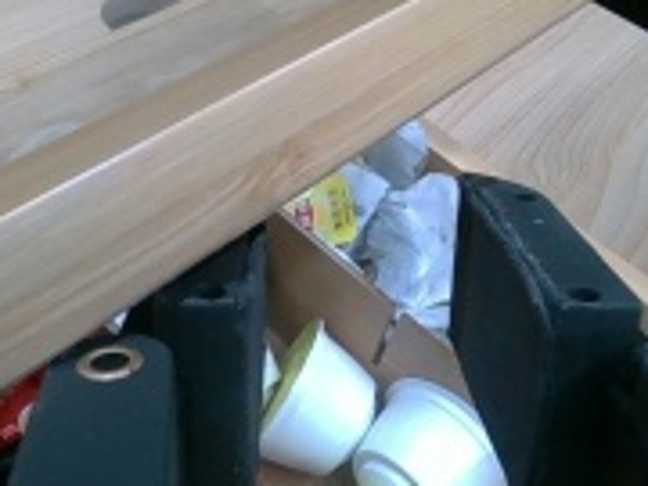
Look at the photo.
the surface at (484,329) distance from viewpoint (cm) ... 9.4
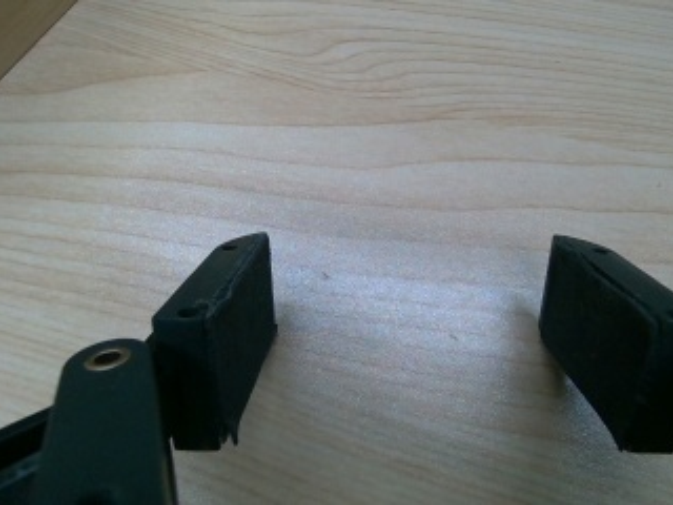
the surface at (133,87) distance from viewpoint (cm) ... 14.9
